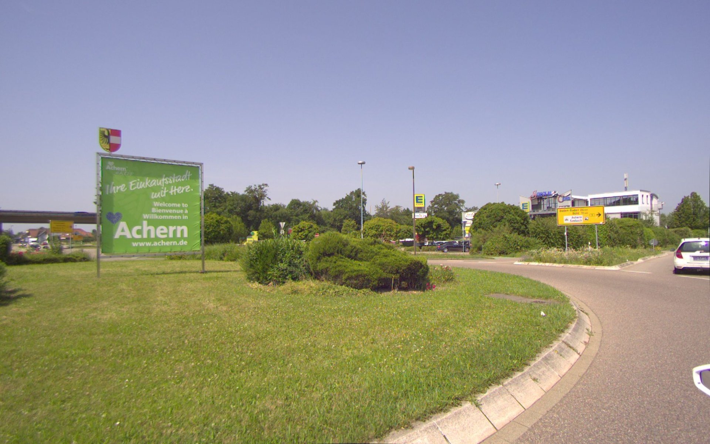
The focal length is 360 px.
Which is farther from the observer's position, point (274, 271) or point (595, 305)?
point (274, 271)

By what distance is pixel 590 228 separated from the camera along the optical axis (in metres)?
41.4

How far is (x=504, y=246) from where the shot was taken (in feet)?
116

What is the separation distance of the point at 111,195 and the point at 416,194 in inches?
1944

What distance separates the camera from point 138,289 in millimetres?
7707

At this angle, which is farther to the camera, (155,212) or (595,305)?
(155,212)

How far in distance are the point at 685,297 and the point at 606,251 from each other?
16.6 m

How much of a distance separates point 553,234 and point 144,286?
37.7 meters

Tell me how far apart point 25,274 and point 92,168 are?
3068 millimetres

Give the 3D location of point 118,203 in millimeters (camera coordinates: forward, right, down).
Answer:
(9980, -6562, -557)

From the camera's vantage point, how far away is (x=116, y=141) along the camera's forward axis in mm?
9963

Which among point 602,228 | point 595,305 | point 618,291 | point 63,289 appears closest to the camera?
point 63,289

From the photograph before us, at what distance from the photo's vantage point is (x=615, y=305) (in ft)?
26.3

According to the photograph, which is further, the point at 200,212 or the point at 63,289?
the point at 200,212

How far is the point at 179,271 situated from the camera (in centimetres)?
1051

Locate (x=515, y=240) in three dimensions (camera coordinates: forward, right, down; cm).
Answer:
(3521, 1522, 143)

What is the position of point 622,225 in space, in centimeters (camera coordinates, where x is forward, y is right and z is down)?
(4422, 3222, 5)

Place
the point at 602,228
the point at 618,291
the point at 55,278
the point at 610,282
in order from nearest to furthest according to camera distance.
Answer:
the point at 55,278 → the point at 618,291 → the point at 610,282 → the point at 602,228

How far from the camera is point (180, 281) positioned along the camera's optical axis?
8659 mm

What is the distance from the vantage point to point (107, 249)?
9.79 m

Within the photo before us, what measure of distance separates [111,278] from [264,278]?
12.1 ft

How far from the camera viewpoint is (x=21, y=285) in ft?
24.6

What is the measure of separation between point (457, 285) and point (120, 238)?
9.14m
